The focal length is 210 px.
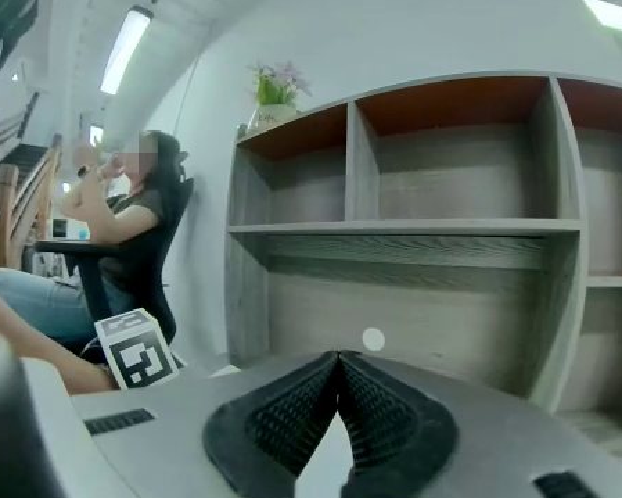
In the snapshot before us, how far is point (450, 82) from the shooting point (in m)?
0.209

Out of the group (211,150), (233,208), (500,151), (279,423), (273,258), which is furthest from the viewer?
(211,150)

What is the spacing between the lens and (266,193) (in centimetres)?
56.6

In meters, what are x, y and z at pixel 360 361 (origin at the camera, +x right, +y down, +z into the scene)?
(0.024, 0.057, 0.096)

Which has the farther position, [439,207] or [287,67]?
[287,67]

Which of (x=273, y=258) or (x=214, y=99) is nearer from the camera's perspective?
(x=273, y=258)

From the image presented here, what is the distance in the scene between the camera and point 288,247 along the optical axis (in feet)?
1.732

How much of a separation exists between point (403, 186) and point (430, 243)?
0.414 feet

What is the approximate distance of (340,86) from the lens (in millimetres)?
461

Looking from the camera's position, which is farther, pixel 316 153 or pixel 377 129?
pixel 316 153

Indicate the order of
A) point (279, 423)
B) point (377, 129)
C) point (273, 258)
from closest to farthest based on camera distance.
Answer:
1. point (279, 423)
2. point (377, 129)
3. point (273, 258)

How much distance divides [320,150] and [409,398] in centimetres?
51.6

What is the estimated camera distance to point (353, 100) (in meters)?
0.294

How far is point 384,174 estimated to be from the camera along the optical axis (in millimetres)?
395

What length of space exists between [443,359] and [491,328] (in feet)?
0.346

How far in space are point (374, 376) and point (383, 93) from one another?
361 mm

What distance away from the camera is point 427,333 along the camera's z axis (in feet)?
1.107

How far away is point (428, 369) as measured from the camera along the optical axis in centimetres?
33.0

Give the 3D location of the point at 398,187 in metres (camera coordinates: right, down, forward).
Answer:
(0.171, -0.122, 0.379)

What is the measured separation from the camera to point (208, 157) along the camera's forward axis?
84.4 centimetres

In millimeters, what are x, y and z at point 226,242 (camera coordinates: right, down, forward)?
(-198, -16, 481)

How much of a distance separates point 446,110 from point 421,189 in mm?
151

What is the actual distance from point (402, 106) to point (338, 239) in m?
0.283
